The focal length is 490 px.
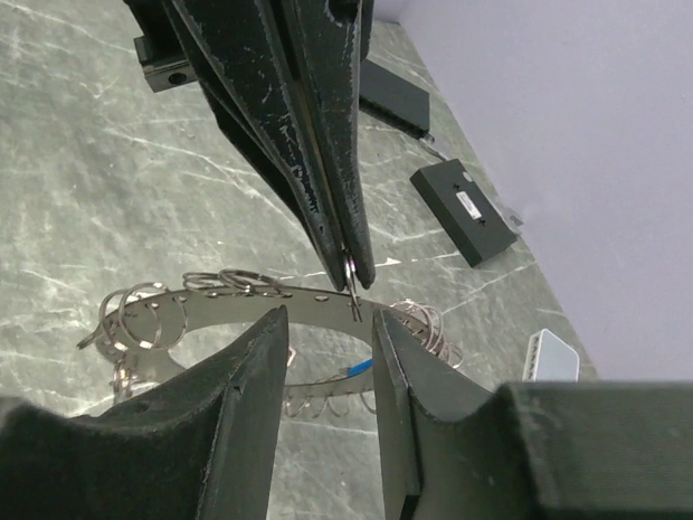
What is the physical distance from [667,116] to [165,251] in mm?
621

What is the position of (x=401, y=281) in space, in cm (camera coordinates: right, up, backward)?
(6.9, -2.6, -60.2)

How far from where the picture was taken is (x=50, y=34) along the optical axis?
21.12 inches

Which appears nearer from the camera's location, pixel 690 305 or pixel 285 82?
pixel 285 82

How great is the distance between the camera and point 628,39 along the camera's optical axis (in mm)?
633

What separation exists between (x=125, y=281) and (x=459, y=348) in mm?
383

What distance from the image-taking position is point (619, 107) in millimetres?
650

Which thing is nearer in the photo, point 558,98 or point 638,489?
point 638,489

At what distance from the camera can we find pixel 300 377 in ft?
1.55

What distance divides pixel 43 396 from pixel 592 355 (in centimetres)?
68.7

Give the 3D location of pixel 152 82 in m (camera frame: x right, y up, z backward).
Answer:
(-0.066, 0.061, -0.165)

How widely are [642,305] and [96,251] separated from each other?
2.180 feet

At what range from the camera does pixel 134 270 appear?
0.45m

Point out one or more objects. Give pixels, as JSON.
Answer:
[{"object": "keyring", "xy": [215, 300]}]

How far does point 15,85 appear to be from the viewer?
48.4 cm

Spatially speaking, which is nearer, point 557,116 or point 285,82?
point 285,82

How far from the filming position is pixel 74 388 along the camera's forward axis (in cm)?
37.7

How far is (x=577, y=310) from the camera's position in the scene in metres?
0.72
